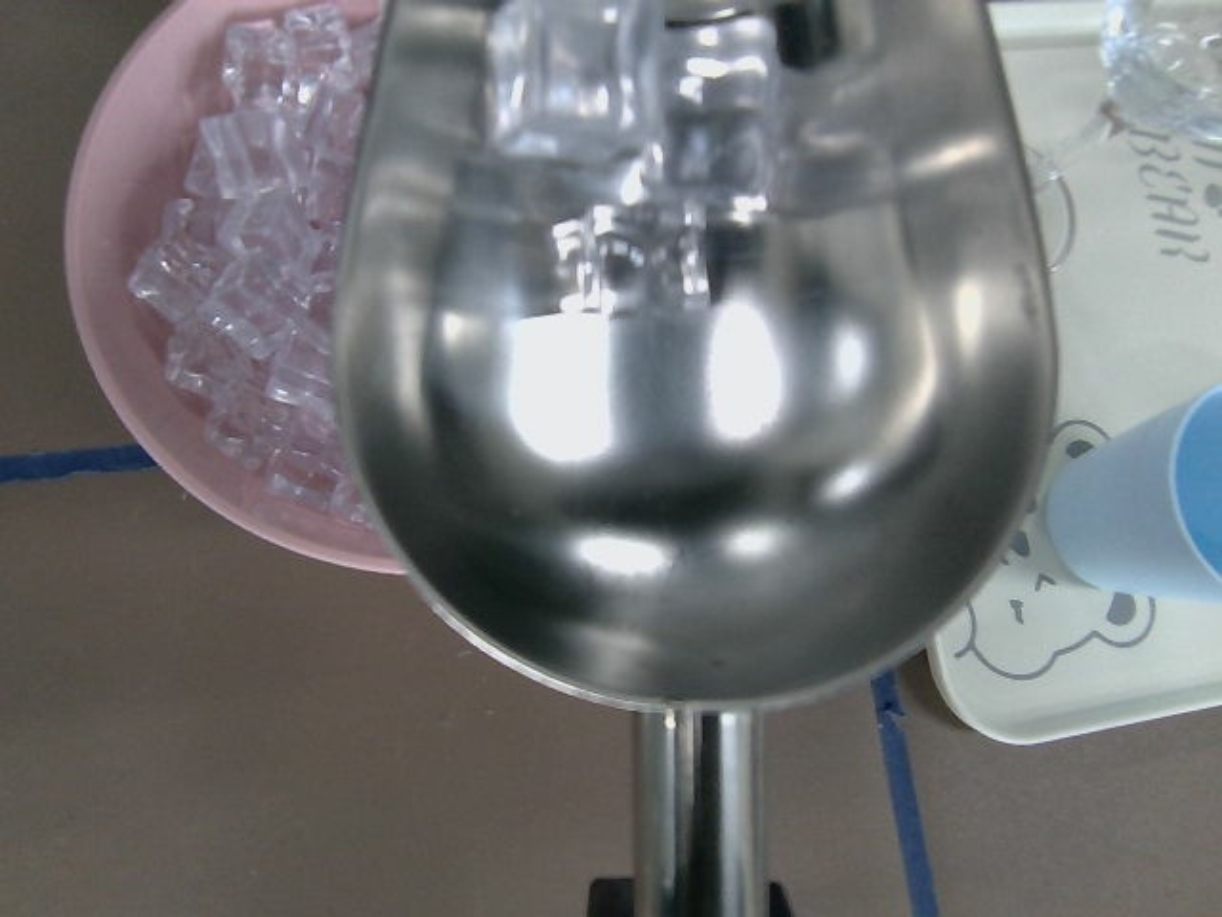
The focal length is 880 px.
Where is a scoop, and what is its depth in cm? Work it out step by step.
Pixel: (697, 516)
Endpoints: (354, 458), (1041, 458)
Apparent size = 1041 − 354 = 687 px
True size ≈ 9.8 cm
Distance from the camera = focal length × true size ÷ apparent size = 880 × 9.8 ÷ 687 = 12.6 cm
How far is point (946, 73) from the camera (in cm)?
14.6
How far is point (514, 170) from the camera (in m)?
0.151
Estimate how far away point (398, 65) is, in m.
0.145
